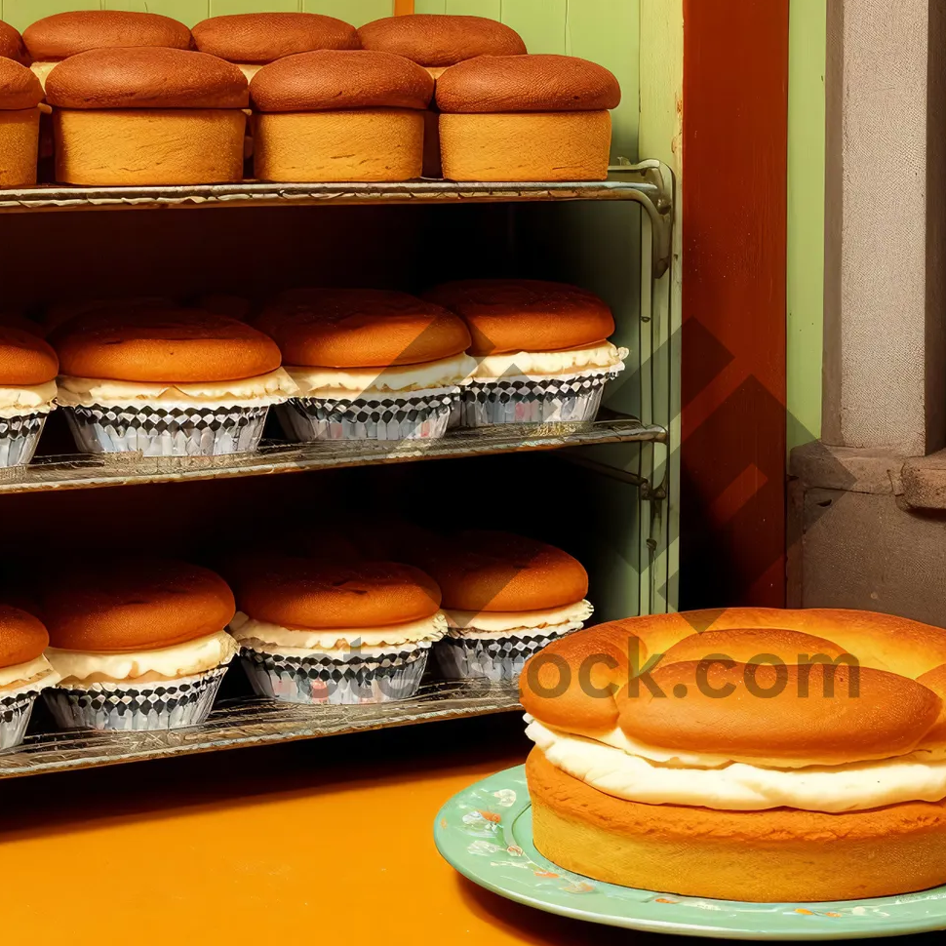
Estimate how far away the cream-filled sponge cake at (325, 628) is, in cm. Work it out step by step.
Opposite edges: (229, 626), (446, 626)
Actual size ≈ 29.3 cm
Apparent size = 446 − 229 = 217 px
Focal length ≈ 1690 px
Depth = focal length × actual size / apparent size = 1690 × 29.3 / 217 = 228.2 cm
